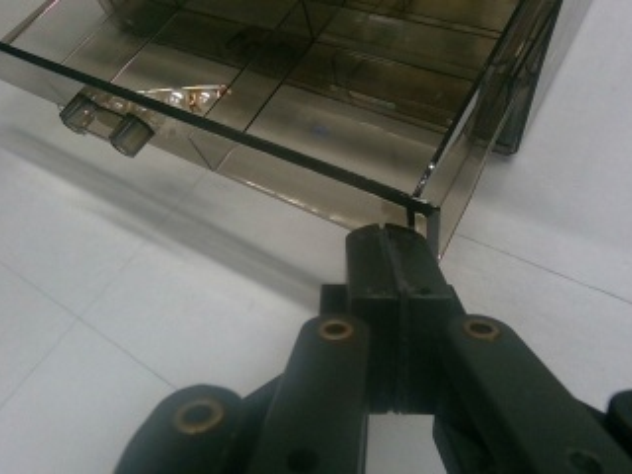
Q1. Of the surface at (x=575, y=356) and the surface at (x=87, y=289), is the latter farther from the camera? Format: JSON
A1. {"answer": true}

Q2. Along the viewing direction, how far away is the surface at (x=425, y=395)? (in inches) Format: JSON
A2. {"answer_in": 3.0}

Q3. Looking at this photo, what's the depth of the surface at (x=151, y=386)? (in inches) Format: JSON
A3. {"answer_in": 5.7}

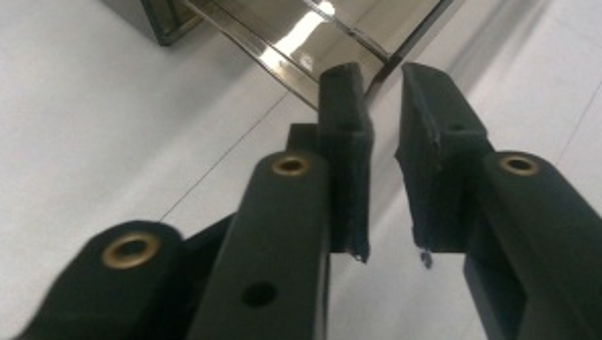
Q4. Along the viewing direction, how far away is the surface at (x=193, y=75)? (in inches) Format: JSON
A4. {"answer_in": 6.2}

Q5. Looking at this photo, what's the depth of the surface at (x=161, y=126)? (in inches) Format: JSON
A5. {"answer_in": 5.9}

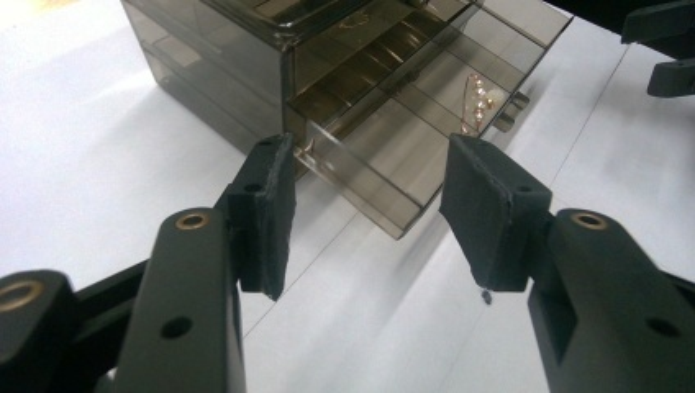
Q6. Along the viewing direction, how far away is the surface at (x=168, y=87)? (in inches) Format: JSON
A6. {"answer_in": 9.7}

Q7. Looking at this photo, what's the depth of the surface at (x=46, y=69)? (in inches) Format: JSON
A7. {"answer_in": 10.1}

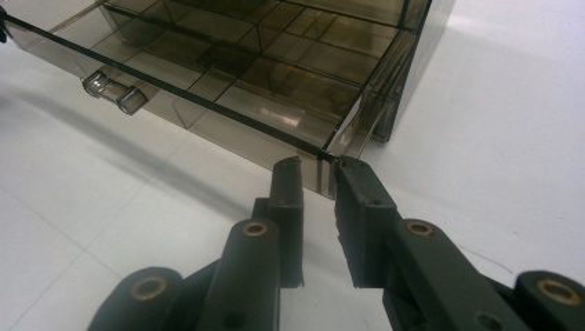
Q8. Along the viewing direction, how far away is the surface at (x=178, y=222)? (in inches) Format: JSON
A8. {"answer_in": 6.3}

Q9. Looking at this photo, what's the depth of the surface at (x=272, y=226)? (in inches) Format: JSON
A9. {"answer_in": 2.7}

